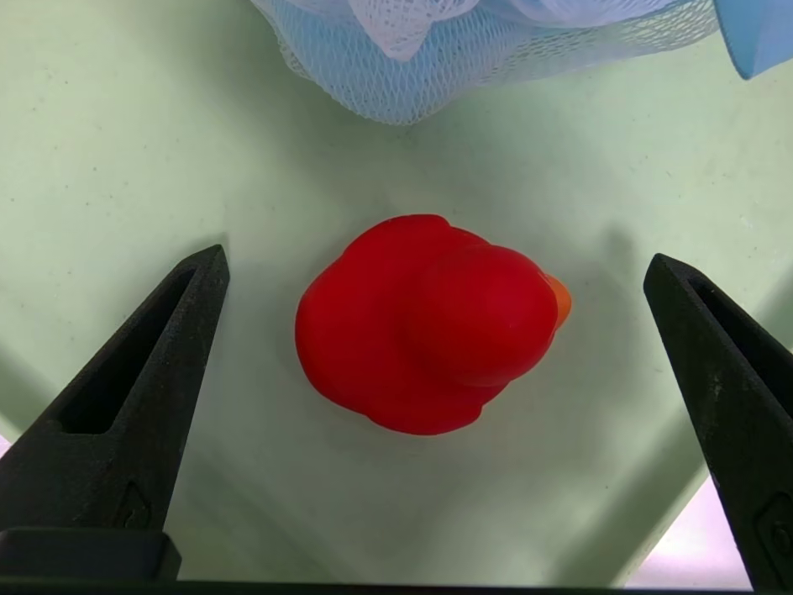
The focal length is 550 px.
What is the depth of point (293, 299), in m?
0.129
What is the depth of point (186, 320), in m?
0.095
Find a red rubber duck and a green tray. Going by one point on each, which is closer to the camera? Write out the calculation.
Red rubber duck: at (427, 322), depth: about 10.1 cm
Green tray: at (14, 158), depth: about 12.2 cm
Compare the depths: 10.1 < 12.2
Answer: red rubber duck
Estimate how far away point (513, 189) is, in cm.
13.8
